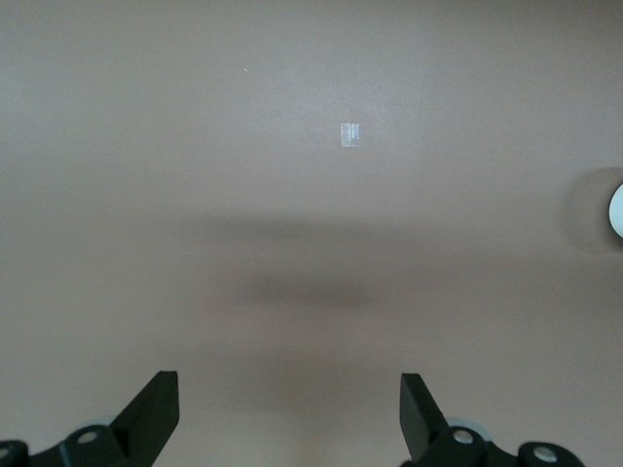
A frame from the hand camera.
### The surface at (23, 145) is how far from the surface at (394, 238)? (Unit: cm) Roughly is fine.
around 54 cm

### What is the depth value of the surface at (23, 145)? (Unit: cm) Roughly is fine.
around 53 cm

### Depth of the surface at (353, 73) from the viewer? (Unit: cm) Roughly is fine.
around 49 cm

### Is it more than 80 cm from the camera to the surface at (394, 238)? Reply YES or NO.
NO

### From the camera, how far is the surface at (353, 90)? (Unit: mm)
around 498 mm

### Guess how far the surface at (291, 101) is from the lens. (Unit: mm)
around 504 mm

